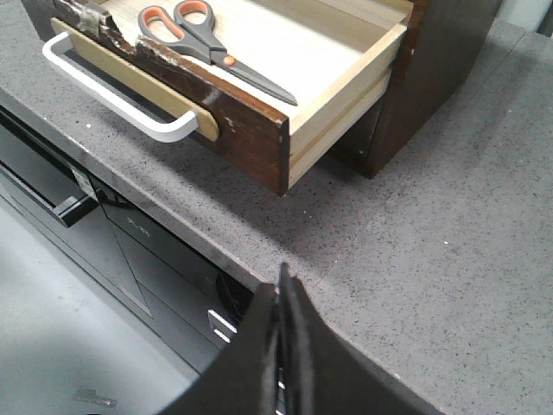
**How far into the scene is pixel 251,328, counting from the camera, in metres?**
0.088 m.

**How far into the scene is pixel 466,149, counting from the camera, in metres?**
0.511 m.

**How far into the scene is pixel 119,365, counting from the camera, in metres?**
1.110 m.

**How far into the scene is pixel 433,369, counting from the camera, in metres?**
0.349 m.

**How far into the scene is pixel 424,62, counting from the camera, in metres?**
0.390 m.

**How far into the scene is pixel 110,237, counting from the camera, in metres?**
0.758 m.

